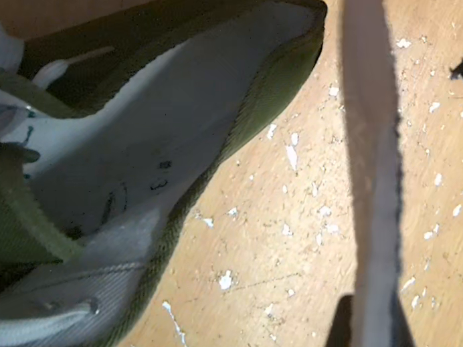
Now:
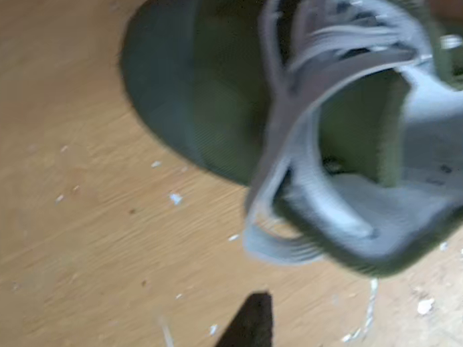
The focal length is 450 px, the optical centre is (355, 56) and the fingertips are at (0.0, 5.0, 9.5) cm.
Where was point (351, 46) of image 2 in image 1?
out of view
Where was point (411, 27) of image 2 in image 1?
out of view
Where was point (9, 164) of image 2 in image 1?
out of view
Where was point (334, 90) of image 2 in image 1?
out of view
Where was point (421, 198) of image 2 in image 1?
[132, 229]
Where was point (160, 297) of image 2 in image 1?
out of view
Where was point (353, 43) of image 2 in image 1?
out of view
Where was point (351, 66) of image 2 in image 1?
out of view
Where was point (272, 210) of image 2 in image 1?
out of view
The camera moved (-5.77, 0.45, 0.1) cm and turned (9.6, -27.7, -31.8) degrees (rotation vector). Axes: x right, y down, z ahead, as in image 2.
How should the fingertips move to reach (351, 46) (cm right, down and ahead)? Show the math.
Match in image 1: out of view, so can't triangulate
Estimated depth: about 17.0 cm
Right of the camera = (x - centre x) * depth / focal length = (351 - 355) * 17.0 / 450 = -0.2 cm
Down from the camera = (y - centre y) * depth / focal length = (46 - 56) * 17.0 / 450 = -0.4 cm
Offset = (right, down, depth) - fingertips = (-0.2, -0.4, 17.0) - (0.0, 5.0, 9.5) = (-0.2, -5.4, 7.5) cm
Would closing now pinch that exact spot? no
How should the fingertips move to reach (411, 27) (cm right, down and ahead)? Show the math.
Match in image 1: out of view, so can't triangulate
Estimated depth: about 17.1 cm
Right of the camera = (x - centre x) * depth / focal length = (411 - 355) * 17.1 / 450 = 2.1 cm
Down from the camera = (y - centre y) * depth / focal length = (27 - 56) * 17.1 / 450 = -1.1 cm
Offset = (right, down, depth) - fingertips = (2.1, -1.1, 17.1) - (0.0, 5.0, 9.5) = (2.1, -6.1, 7.6) cm
Would closing now pinch that exact spot? no
